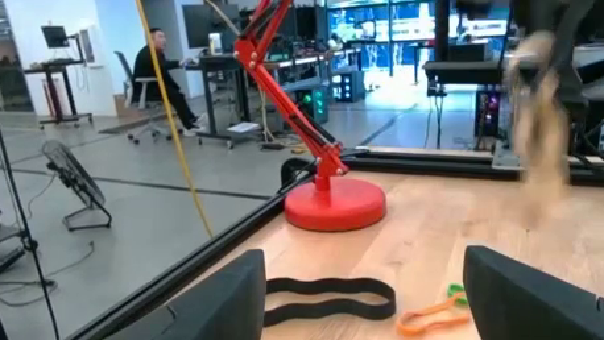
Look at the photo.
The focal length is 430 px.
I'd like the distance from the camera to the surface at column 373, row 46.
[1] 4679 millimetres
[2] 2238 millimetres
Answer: [1]
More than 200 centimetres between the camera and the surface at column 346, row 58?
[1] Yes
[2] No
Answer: [1]
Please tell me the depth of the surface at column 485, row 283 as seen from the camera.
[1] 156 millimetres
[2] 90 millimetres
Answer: [2]
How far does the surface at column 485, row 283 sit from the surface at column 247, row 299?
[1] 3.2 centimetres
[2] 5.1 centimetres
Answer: [2]
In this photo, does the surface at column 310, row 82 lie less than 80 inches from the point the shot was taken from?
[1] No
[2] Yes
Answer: [1]
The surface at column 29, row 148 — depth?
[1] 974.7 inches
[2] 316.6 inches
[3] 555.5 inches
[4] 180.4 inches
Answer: [4]
